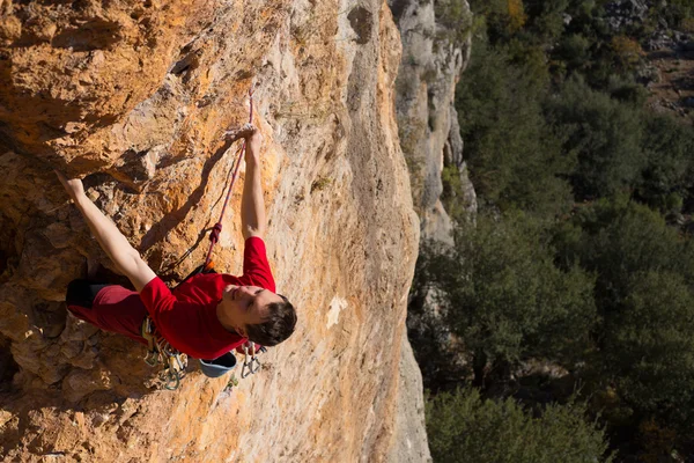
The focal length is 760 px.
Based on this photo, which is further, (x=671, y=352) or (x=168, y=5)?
(x=671, y=352)

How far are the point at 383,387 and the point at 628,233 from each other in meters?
21.4

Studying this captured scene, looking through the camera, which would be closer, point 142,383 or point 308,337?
point 142,383

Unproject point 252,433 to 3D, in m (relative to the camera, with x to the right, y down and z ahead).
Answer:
(-0.63, 1.34, 5.05)

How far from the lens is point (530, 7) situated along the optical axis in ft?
146

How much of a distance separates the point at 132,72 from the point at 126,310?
3.73 feet

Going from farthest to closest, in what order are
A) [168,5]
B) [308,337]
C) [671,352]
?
[671,352] > [308,337] > [168,5]

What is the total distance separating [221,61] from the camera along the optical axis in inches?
152

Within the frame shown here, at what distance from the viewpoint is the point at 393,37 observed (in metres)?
8.46

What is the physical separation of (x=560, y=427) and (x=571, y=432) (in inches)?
10.5

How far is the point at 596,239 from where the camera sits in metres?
27.1

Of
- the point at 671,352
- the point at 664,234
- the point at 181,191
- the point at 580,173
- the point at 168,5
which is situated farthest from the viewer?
the point at 580,173

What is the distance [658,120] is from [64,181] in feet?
130

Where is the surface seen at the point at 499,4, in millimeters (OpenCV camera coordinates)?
(7854, -11736, 39344)

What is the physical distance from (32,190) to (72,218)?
9.0 inches

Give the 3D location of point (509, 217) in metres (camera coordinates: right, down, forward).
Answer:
(5.63, -0.50, 26.41)

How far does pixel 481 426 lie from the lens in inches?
675

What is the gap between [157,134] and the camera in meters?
3.65

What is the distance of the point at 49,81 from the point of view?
2.97 metres

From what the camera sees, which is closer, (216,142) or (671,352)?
(216,142)

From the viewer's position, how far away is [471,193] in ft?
86.5

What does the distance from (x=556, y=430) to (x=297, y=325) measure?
1271 centimetres

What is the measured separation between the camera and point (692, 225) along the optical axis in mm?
35031
